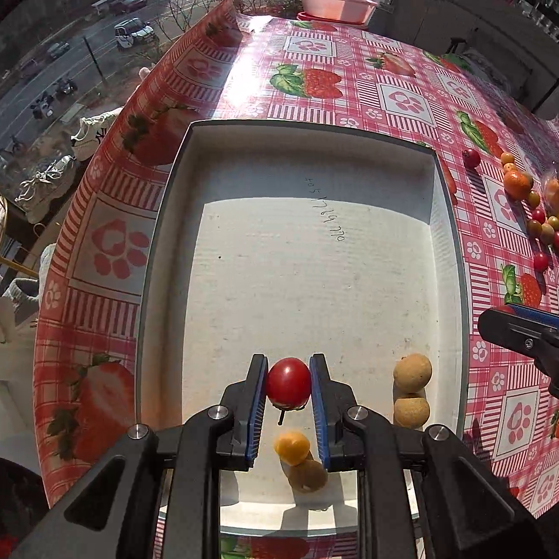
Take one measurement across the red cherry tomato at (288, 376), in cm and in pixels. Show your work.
Physical span ~ 2.3 cm
Endpoints: (288, 357), (288, 410)
Span in pixels = 410 - 357 = 53 px
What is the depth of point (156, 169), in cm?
19.0
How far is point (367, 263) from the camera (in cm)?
18.9
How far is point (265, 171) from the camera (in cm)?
20.0
